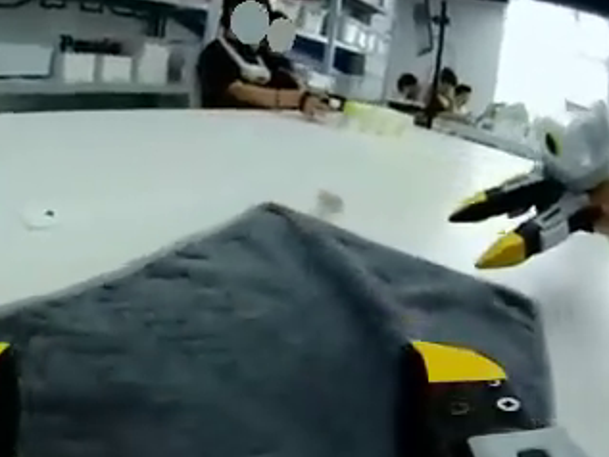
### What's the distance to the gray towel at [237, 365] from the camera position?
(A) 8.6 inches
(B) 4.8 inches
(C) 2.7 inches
A

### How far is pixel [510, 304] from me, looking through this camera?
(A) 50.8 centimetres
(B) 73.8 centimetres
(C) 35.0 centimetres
C

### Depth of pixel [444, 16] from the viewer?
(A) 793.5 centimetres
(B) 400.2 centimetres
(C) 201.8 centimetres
C

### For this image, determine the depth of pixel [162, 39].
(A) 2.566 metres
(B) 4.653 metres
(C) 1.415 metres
A

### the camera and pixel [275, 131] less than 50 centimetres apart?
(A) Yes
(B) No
B

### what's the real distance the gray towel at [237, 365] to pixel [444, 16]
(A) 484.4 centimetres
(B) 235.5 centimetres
B

